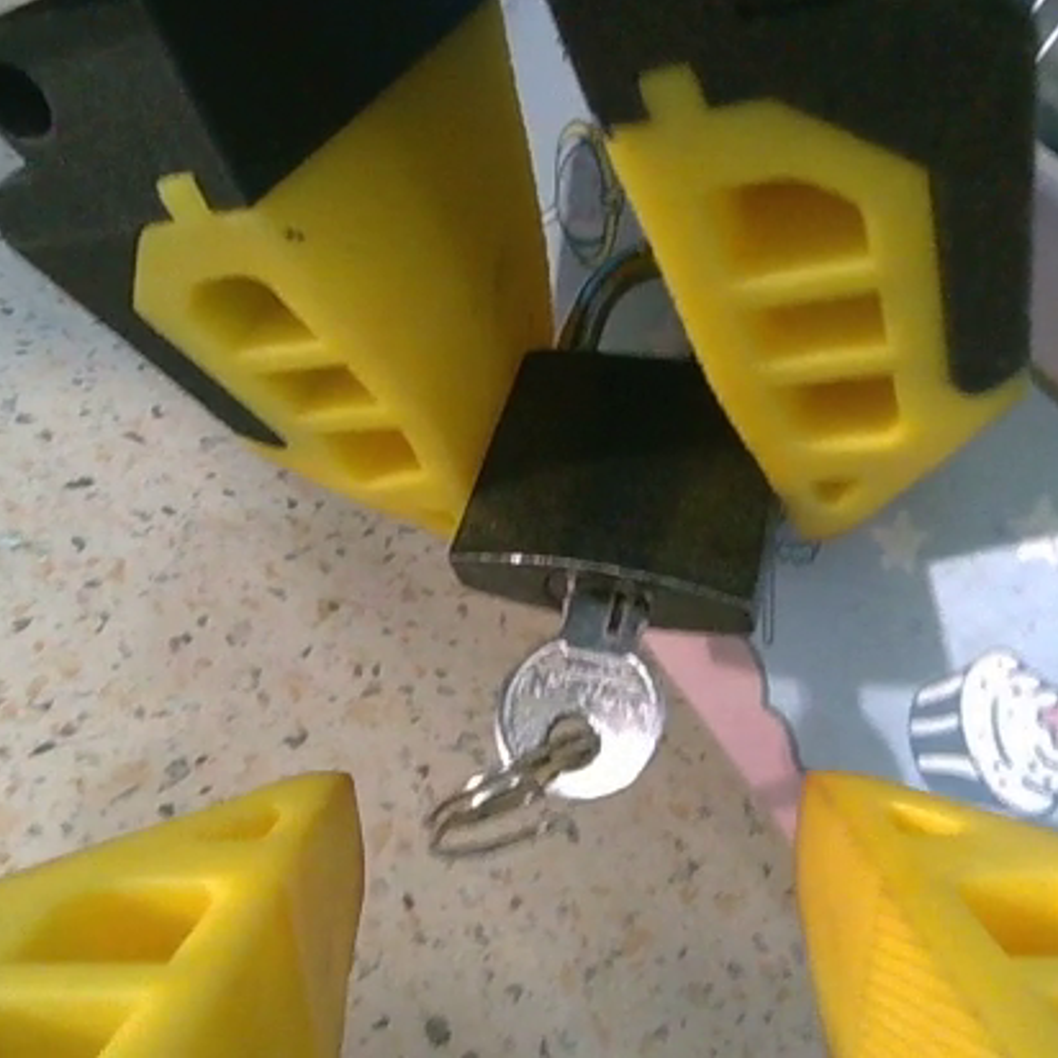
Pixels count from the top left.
Q1. Can you estimate how wide the small dark padlock at (620, 481) actually is?
A1. Around 3.0 cm.

Q2. Can you tell how far the small dark padlock at (620, 481) is from the camera?
A2. Around 10.2 cm.

